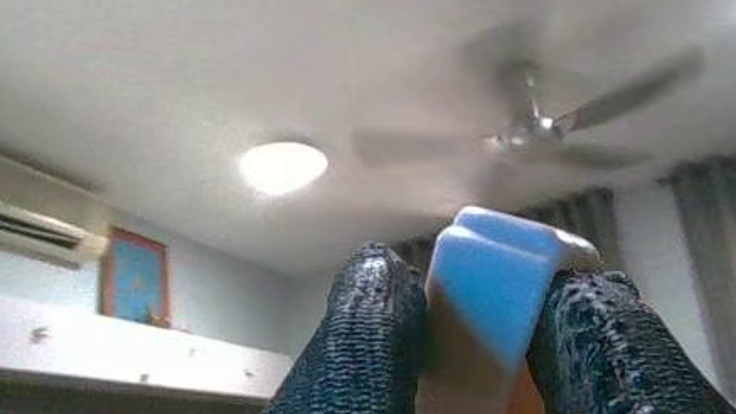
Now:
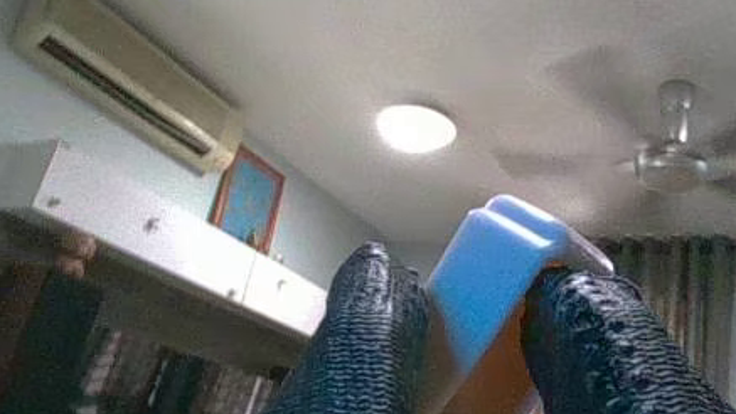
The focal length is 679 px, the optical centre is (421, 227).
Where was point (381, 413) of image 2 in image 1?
on the gripper
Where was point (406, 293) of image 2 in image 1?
on the gripper
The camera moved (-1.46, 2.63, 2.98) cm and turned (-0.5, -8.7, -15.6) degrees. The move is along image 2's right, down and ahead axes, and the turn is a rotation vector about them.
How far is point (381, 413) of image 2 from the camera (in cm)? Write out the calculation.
In image 1: it moves with the camera, so can't triangulate
Depth ≈ 6.0 cm
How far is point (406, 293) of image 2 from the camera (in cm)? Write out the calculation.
In image 1: it moves with the camera, so can't triangulate
Depth ≈ 8.5 cm
